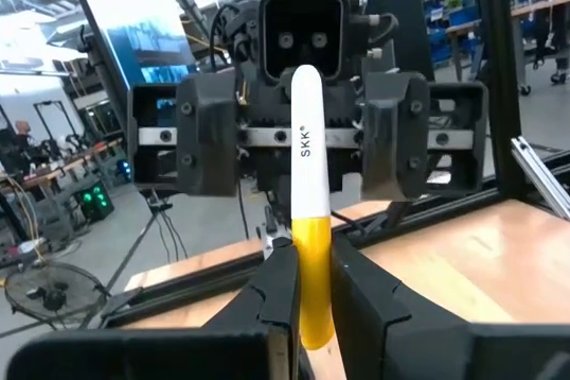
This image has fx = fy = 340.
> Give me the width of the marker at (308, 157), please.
0.011 metres.
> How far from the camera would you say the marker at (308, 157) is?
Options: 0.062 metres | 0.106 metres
0.106 metres
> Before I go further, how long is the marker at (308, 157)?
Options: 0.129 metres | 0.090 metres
0.090 metres
